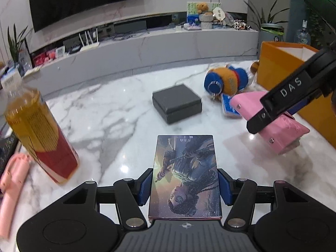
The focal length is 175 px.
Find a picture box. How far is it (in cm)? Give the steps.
Pixel: (185, 175)
Edge pixels: (152, 178), (217, 176)
Size in the image = √((217 - 152)² + (178 - 176)²) = 65 px
Physical size ≈ 5.0 cm
Depth = focal length × physical size / size in the image = 175 × 5.0 / 65 = 13.5 cm
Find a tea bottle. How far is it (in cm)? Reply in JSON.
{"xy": [39, 133], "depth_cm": 16.1}
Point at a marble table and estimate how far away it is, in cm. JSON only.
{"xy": [104, 119], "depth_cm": 32.9}
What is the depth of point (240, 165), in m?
0.24
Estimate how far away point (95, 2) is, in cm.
108.4
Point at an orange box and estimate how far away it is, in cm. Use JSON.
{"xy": [323, 116], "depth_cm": 26.0}
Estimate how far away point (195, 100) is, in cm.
30.9
